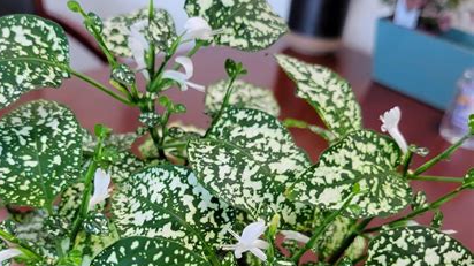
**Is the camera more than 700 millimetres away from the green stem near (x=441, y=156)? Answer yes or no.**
No

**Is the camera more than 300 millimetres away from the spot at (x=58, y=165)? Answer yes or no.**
Yes

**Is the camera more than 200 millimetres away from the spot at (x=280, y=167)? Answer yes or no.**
Yes

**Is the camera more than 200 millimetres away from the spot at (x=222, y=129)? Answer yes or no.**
Yes

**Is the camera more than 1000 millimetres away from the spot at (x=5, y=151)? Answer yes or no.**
No

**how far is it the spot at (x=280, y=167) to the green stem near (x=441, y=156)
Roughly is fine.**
Approximately 4 inches.

